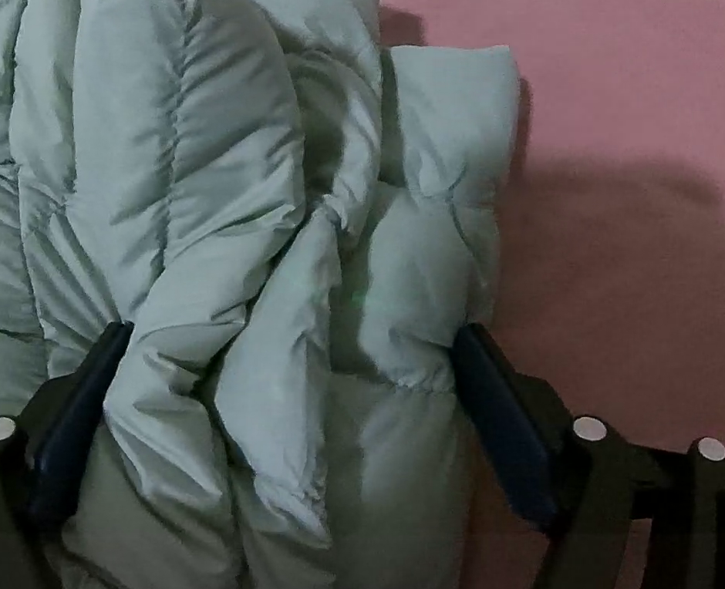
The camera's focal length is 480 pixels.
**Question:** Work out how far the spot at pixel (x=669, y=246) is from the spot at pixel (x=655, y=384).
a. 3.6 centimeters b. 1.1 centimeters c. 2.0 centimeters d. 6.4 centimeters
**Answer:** a

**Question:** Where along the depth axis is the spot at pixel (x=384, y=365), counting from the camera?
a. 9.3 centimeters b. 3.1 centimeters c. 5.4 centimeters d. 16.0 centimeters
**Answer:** a

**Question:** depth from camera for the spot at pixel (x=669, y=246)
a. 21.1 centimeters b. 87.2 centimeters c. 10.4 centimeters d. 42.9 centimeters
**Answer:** c

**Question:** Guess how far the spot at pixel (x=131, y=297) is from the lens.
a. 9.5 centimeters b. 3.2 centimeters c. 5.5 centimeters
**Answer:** a

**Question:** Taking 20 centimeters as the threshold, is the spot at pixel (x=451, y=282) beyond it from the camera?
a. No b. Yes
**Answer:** a

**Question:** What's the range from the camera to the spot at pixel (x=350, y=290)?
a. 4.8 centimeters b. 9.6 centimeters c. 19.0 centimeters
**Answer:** b

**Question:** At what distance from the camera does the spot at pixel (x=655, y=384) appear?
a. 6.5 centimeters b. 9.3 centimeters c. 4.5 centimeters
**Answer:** b

